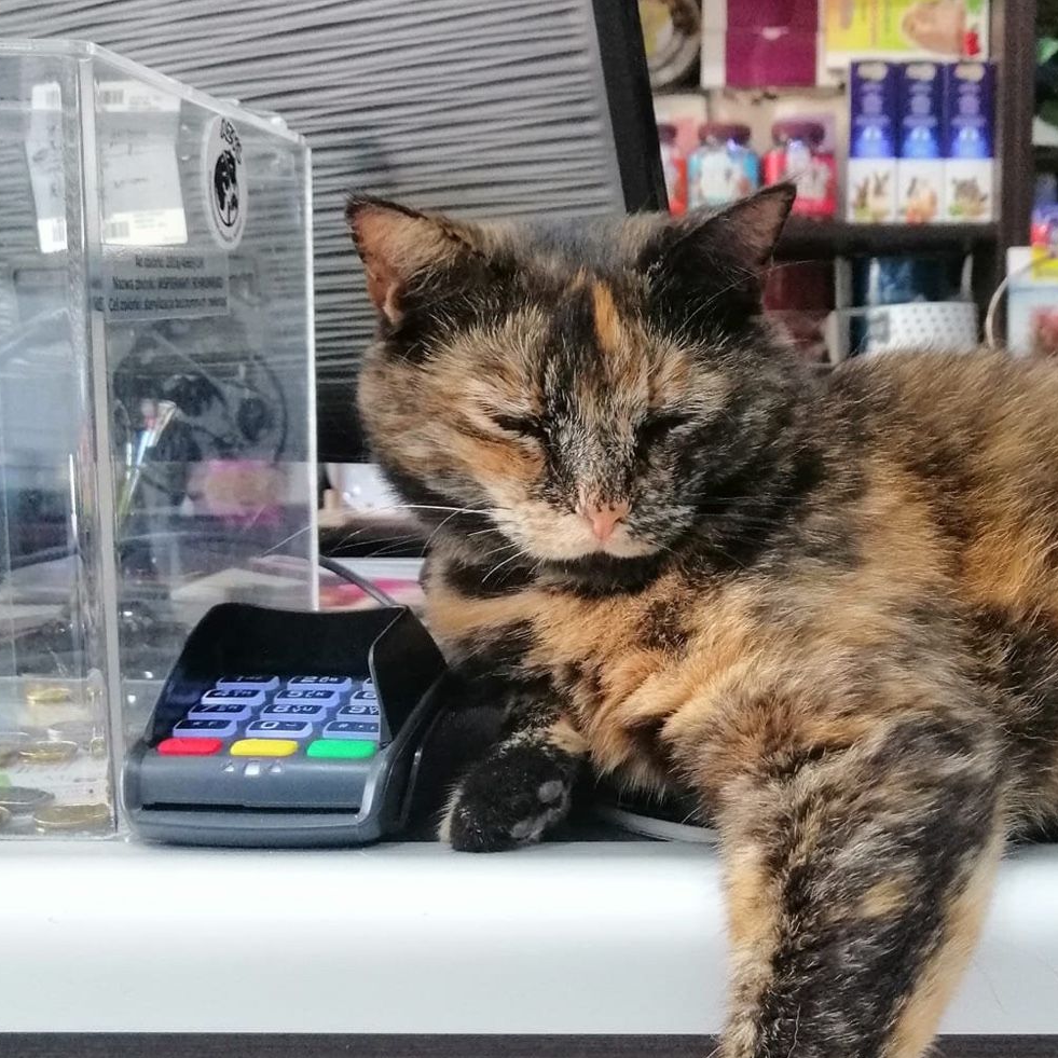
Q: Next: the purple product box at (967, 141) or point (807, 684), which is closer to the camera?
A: Point (807, 684)
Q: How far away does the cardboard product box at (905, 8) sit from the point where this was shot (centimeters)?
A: 173.0 centimeters
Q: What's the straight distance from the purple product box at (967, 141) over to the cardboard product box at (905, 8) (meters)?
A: 0.149 meters
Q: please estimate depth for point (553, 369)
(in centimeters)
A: 76.5 centimeters
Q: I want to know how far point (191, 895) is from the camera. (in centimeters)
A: 61.4 centimeters
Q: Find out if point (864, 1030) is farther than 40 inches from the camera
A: No
